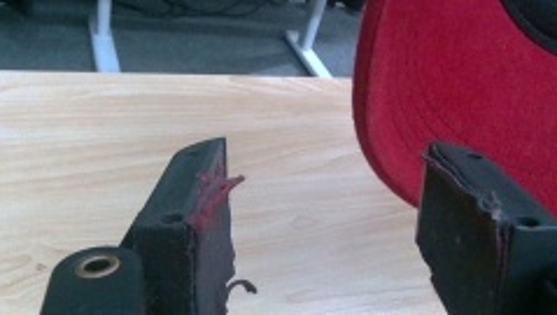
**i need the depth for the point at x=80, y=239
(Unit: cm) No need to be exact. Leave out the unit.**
29

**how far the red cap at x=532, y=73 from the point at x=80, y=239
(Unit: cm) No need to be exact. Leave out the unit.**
24

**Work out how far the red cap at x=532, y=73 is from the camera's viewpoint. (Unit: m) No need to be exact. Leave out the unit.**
0.17

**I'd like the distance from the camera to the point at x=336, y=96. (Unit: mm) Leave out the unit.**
507

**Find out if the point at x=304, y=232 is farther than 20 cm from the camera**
yes

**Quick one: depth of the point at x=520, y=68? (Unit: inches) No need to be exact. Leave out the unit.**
7

